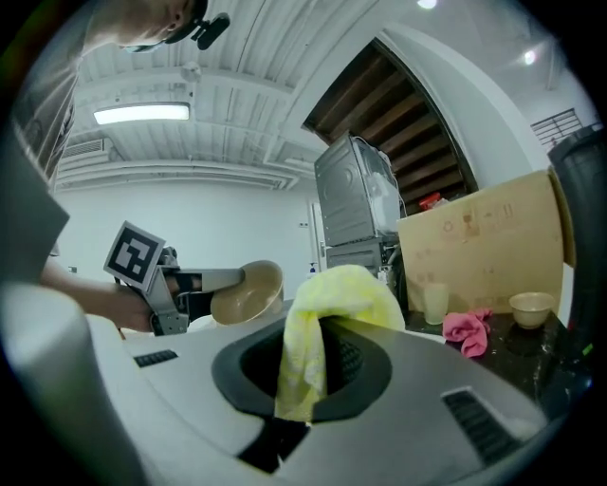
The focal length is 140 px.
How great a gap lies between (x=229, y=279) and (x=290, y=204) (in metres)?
2.659

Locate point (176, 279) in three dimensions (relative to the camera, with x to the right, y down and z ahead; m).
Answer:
(-0.163, 0.051, 0.143)

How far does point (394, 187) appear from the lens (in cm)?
94.9

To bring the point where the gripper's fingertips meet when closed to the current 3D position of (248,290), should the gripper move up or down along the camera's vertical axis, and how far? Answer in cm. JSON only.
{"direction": "down", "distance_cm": 3.3}

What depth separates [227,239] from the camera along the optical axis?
209.1cm

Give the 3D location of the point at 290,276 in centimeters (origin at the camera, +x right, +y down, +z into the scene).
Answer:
(-24.5, 65.2, 247.6)

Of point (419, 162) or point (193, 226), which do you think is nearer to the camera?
point (419, 162)

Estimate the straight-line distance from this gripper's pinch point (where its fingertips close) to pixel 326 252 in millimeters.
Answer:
1066

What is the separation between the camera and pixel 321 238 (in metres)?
2.920

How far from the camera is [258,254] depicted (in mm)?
2284

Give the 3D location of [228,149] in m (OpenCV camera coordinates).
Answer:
(-1.195, -1.413, 1.865)

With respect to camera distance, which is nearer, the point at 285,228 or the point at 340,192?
the point at 340,192

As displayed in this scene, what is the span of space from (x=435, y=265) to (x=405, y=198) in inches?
76.85

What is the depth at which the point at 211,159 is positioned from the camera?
196.9 cm

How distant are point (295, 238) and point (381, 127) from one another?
2135 millimetres

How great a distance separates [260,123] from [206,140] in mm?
851

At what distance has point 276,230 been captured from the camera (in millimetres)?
2515

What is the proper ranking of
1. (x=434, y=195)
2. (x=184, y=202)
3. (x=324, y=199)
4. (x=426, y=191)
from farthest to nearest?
1. (x=184, y=202)
2. (x=426, y=191)
3. (x=324, y=199)
4. (x=434, y=195)

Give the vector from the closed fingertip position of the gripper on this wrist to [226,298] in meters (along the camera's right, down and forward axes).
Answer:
(-0.112, 0.036, 0.087)

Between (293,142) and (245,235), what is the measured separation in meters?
1.577

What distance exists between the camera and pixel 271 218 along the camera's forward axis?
8.241 feet

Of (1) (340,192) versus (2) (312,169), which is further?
(2) (312,169)

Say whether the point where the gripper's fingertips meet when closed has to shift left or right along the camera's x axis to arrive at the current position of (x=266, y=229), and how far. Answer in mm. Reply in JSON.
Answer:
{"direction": "left", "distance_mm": 659}

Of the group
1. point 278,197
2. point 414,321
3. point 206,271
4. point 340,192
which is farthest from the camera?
point 278,197

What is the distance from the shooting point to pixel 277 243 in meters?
2.472

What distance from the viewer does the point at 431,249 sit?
352 mm

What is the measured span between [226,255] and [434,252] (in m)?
2.340
